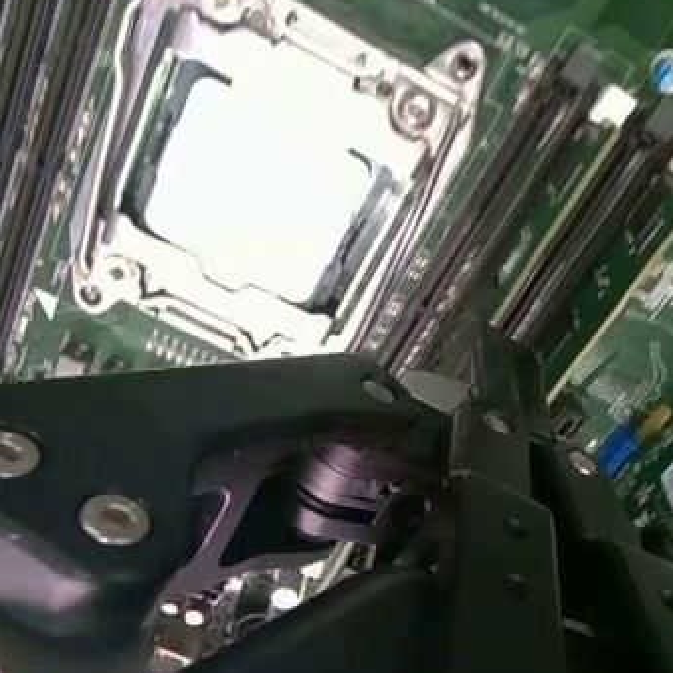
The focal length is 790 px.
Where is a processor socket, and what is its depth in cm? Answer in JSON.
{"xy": [274, 167], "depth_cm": 17.6}
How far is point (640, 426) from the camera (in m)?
0.212
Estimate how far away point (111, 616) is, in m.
0.069
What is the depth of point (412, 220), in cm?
18.6
